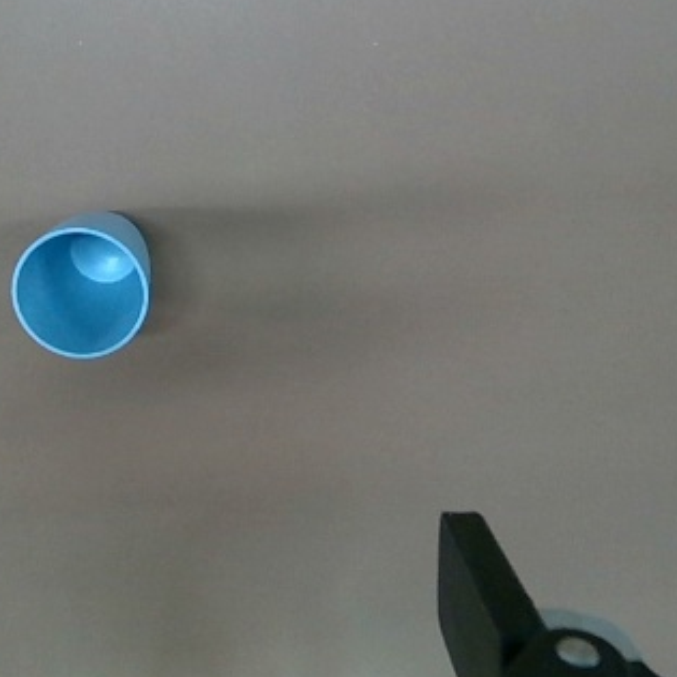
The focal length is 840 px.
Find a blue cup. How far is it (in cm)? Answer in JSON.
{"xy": [82, 280], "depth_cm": 57.0}
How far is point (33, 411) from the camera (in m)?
0.60
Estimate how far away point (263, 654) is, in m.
0.66
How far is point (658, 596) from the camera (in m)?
0.66
